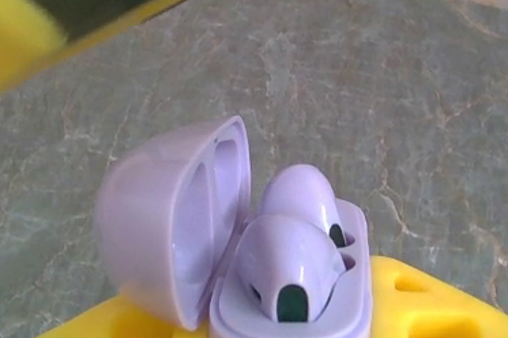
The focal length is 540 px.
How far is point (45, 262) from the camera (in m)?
0.336
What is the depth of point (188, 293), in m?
0.064
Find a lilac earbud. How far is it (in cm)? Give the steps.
Pixel: (288, 262)
Edges: (240, 243), (331, 293)
Span in the image = √((331 − 240)² + (293 − 243)²) = 104 px
Actual span ≈ 1.3 cm
Depth = focal length × actual span / span in the image = 540 × 1.3 / 104 = 6.8 cm
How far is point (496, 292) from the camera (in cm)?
33.9
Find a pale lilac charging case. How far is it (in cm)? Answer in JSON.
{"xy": [173, 203], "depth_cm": 6.1}
